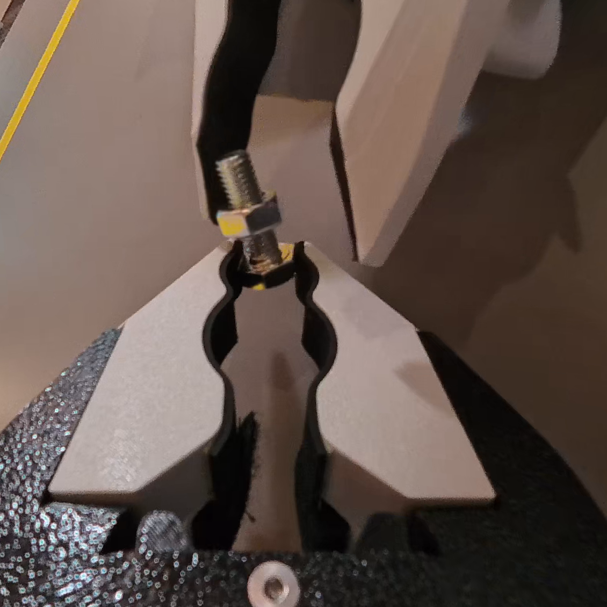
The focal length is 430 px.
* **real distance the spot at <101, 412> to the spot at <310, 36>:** 12 cm
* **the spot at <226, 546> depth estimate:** 14 cm
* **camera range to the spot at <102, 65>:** 32 cm
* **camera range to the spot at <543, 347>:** 12 cm
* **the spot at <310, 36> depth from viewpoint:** 13 cm
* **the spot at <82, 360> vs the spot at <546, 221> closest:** The spot at <82, 360>
